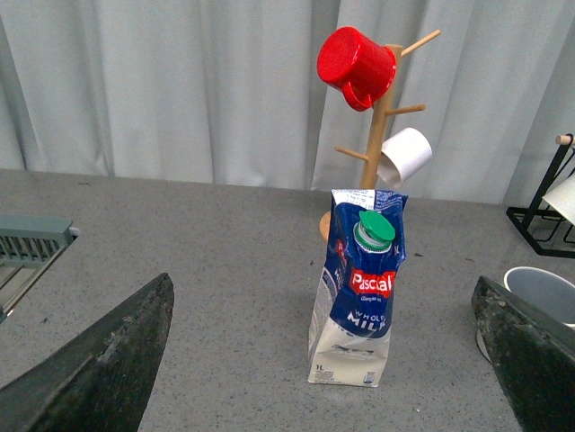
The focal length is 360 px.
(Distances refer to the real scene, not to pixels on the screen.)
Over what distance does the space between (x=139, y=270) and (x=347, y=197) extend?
0.34 m

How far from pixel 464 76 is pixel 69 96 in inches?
27.19

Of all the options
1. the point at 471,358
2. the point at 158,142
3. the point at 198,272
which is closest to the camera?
the point at 471,358

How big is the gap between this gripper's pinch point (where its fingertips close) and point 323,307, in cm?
27.8

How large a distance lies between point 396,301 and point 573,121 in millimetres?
490

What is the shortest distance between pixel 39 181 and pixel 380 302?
70.5cm

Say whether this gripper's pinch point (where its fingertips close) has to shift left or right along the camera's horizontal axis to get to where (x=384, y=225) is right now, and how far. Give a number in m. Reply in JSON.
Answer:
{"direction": "right", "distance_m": 0.067}

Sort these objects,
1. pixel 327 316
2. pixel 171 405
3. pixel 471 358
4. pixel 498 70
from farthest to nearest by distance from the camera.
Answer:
pixel 498 70, pixel 471 358, pixel 171 405, pixel 327 316

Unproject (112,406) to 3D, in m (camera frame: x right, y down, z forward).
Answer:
(-0.035, 0.037, 0.072)

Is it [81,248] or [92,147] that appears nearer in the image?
[81,248]

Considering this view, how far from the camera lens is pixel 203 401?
352 mm

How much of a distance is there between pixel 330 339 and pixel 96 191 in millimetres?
555

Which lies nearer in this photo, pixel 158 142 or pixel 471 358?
pixel 471 358

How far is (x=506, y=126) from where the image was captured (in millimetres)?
625

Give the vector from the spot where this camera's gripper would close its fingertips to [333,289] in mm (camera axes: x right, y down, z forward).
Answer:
(32, 43, 225)

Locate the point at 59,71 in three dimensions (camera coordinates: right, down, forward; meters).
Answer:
(-0.395, -0.261, 0.619)

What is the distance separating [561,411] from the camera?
72 millimetres

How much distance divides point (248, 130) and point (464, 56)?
383 mm

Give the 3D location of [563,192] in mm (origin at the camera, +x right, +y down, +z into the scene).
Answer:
(420, -45, 539)

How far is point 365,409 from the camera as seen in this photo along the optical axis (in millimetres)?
354

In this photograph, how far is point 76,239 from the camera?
0.55 m

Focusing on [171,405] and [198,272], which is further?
[198,272]

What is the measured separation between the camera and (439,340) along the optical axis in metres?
0.43

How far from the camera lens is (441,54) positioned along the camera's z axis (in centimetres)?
56.1

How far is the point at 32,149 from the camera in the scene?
2.343ft

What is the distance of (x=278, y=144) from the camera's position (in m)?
0.67

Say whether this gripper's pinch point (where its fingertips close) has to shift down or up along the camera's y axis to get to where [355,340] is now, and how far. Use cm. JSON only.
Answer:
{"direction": "down", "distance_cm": 8.3}
